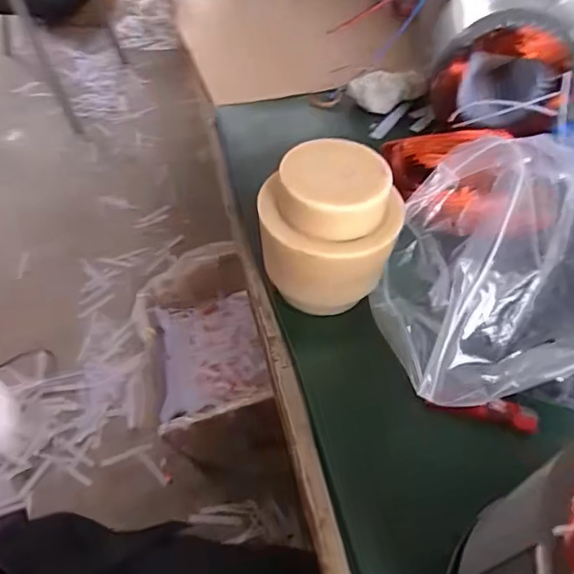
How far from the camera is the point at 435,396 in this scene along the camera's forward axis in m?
0.323

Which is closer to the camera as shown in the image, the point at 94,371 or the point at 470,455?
the point at 470,455

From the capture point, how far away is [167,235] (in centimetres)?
164.6

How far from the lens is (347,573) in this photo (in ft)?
1.085

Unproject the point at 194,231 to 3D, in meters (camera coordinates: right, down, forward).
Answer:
(-0.300, -0.180, 1.655)

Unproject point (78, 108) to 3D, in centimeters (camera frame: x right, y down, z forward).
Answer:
(-89.8, -76.9, 220.2)

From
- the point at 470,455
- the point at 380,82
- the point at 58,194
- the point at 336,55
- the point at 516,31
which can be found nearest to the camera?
the point at 470,455

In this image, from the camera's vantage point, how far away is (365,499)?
0.465m

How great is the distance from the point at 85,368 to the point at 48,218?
2.336 feet

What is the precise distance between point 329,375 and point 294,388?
0.257 ft

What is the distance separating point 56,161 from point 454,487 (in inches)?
78.65

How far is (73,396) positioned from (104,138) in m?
1.206

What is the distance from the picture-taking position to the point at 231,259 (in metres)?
1.201

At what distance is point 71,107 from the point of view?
2169 millimetres

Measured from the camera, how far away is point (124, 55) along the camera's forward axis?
251.3 cm

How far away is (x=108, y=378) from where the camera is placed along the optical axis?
1317 mm

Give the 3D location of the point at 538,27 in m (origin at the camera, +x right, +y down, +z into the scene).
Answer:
(0.264, -0.272, 0.536)

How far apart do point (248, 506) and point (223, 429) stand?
0.232 metres

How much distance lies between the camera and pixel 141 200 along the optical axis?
1.821 meters

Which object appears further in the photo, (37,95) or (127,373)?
(37,95)

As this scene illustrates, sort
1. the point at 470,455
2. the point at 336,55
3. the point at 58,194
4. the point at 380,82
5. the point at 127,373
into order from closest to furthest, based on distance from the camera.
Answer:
the point at 470,455 → the point at 380,82 → the point at 336,55 → the point at 127,373 → the point at 58,194

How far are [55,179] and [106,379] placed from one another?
99.6cm

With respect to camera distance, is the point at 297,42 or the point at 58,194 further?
the point at 58,194
